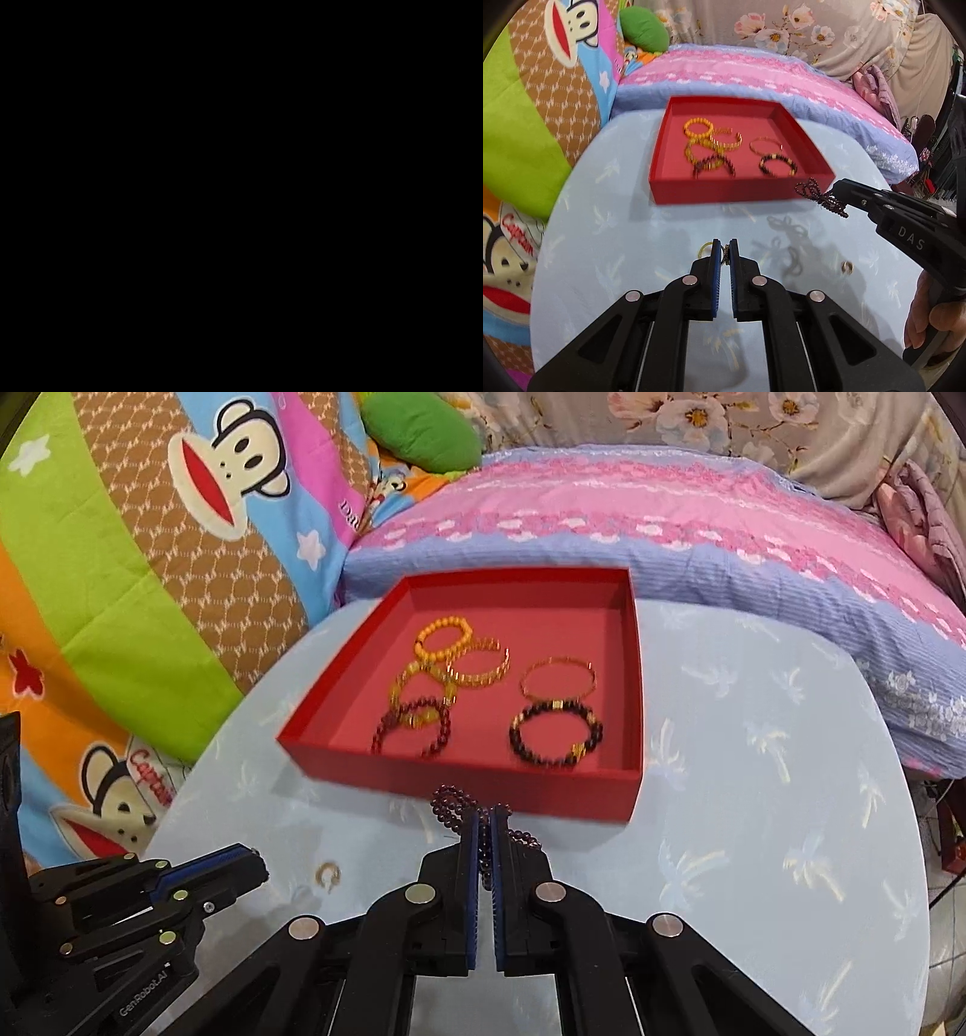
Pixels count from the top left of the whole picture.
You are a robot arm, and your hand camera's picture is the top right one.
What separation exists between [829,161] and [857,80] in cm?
109.7

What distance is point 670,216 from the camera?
0.217 m

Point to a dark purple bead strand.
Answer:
[821, 196]

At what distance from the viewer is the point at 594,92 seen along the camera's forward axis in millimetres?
269

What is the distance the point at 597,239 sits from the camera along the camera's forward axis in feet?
0.597

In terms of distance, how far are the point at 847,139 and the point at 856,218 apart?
0.279 meters

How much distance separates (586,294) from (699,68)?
0.666 meters

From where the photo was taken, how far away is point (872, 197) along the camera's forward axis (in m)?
0.110

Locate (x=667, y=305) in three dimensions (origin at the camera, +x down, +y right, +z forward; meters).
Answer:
(0.043, -0.022, 0.061)

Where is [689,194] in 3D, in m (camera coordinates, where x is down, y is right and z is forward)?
(-0.001, -0.041, 0.213)

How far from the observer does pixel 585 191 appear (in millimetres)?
220

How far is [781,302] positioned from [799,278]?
0.148m

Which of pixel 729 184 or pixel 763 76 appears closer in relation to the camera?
pixel 729 184

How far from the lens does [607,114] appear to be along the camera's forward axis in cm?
35.6

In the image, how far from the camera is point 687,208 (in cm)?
22.6

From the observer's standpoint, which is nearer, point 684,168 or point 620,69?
point 684,168

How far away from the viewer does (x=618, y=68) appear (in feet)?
1.231

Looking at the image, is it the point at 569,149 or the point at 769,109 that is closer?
the point at 569,149

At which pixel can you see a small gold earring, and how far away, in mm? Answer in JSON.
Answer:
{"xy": [706, 249], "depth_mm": 197}
